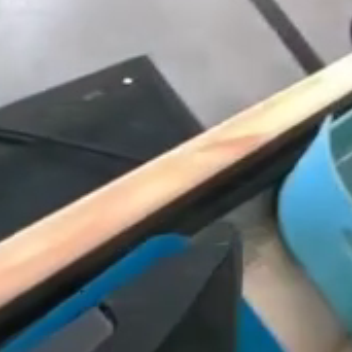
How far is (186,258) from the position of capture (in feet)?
0.296

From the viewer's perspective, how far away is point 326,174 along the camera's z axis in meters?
0.302

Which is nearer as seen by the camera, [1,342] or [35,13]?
[1,342]

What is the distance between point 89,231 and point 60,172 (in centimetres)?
40.9

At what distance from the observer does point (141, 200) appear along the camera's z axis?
0.337 meters

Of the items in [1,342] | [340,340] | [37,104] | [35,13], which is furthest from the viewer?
[35,13]

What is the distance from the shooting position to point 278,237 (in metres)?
0.367

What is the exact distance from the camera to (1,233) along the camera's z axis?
26.70 inches

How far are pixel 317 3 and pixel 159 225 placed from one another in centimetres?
153.2

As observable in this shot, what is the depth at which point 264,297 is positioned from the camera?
0.349 metres

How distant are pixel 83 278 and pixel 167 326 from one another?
25.2 centimetres

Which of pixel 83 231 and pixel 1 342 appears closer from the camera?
pixel 1 342

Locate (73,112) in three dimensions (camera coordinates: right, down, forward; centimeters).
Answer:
(-10.8, -7.0, 76.3)

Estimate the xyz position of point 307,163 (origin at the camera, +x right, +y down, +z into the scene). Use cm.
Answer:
(6.5, -0.6, 32.6)

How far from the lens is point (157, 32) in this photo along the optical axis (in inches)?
58.64

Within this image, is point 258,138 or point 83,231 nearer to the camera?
point 83,231

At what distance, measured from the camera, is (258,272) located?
355 mm

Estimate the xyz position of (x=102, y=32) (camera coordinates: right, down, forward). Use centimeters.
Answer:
(-14.7, -30.0, 143.1)

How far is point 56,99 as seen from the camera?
0.761m

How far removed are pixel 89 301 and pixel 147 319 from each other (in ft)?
0.613

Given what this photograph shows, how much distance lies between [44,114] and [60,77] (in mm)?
625

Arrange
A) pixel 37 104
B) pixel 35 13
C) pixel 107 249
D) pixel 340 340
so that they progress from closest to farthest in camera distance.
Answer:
1. pixel 107 249
2. pixel 340 340
3. pixel 37 104
4. pixel 35 13

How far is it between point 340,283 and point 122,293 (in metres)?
0.272
